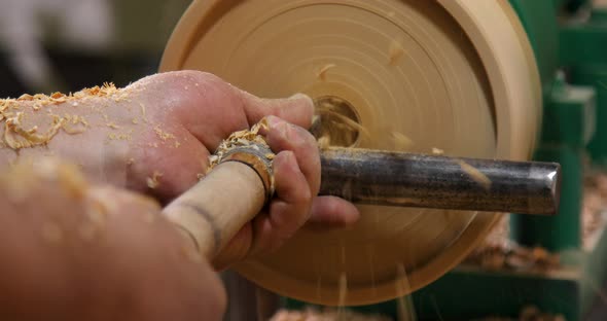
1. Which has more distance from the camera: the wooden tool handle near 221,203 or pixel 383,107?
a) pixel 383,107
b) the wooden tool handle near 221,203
a
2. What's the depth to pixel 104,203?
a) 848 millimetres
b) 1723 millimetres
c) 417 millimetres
a
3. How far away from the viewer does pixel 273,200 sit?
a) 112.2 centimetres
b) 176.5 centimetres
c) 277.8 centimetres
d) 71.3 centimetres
a
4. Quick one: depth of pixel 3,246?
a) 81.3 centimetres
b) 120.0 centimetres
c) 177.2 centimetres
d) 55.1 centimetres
a
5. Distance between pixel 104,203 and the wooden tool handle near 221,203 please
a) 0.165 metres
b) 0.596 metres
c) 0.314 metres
a
